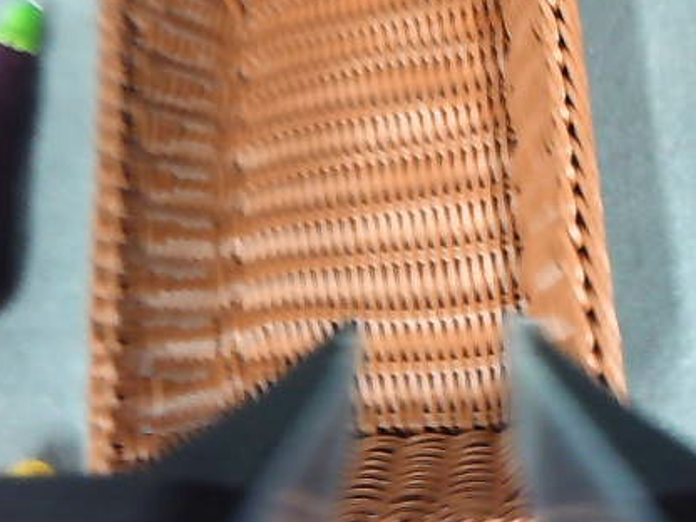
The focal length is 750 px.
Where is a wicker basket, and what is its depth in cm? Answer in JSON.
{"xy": [348, 124], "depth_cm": 33.5}
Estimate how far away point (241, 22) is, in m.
0.36
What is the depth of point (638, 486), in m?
0.08
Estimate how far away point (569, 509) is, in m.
0.09
